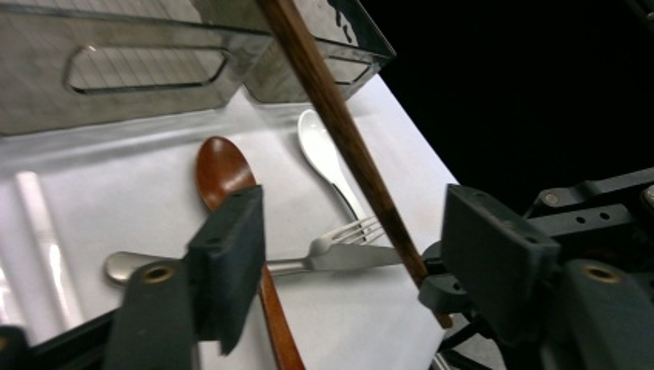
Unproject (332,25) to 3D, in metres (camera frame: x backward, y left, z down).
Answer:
(-0.388, -0.007, -0.186)

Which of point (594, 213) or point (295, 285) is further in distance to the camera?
point (295, 285)

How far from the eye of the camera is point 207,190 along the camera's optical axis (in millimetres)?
198

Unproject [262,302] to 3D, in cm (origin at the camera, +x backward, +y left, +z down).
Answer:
(-17.8, 3.4, 6.3)

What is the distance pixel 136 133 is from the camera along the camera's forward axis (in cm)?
20.0

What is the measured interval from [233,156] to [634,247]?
0.210 metres

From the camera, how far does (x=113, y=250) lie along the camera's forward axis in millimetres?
161

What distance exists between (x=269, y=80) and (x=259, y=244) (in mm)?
207

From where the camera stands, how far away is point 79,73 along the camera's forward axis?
14.7 centimetres

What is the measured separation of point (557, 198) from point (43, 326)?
0.726ft

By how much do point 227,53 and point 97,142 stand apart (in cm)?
8.7

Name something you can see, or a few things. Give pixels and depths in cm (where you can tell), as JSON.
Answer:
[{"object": "fork", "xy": [340, 255], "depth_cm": 23.8}, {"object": "chopstick", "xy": [332, 116]}, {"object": "white spoon", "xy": [321, 142], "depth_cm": 29.8}]

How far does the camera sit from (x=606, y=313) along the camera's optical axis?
53 millimetres

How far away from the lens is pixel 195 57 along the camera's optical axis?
184 mm

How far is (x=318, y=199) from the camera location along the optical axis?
0.906 feet

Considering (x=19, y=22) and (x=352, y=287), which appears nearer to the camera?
(x=19, y=22)

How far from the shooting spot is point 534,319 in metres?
0.071

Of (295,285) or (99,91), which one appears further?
(295,285)
